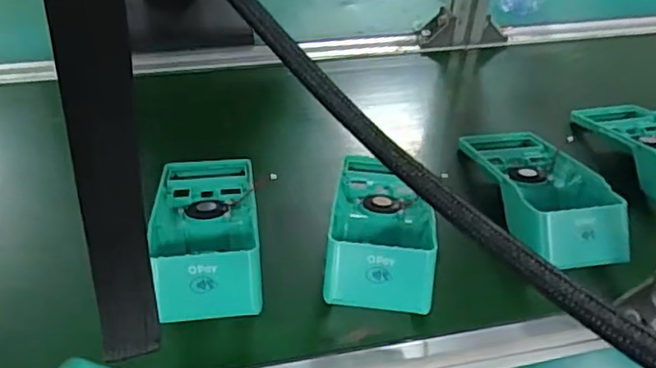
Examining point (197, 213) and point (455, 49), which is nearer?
point (197, 213)

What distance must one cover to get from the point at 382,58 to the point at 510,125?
0.176m

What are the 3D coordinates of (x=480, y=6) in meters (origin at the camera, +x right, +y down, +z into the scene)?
(0.188, -0.220, 0.737)

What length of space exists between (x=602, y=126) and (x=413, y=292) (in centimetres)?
31.2

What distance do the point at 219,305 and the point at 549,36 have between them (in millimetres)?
615

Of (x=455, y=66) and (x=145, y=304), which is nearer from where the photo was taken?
(x=145, y=304)

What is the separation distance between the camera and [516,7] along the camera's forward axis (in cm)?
86.4

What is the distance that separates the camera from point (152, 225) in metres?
0.465

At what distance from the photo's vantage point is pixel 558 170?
0.555 metres

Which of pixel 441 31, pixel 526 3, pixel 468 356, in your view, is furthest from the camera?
pixel 526 3

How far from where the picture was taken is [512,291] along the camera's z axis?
0.474 metres

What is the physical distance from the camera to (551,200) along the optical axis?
534 millimetres

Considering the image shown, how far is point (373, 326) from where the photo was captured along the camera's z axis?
17.54 inches

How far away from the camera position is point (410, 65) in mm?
756

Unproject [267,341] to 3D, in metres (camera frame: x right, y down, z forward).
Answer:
(-0.045, 0.116, 0.441)

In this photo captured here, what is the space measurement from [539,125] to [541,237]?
28.4 centimetres

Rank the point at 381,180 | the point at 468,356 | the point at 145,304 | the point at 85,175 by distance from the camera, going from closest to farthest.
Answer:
the point at 85,175 → the point at 145,304 → the point at 468,356 → the point at 381,180

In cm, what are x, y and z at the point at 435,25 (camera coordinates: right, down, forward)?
(13.9, -20.6, 77.3)

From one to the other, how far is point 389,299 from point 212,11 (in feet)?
1.833

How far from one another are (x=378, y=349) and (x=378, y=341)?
0.013 meters

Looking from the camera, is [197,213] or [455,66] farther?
[455,66]

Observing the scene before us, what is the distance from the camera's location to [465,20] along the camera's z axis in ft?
2.453

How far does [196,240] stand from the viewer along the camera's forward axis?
0.485 metres
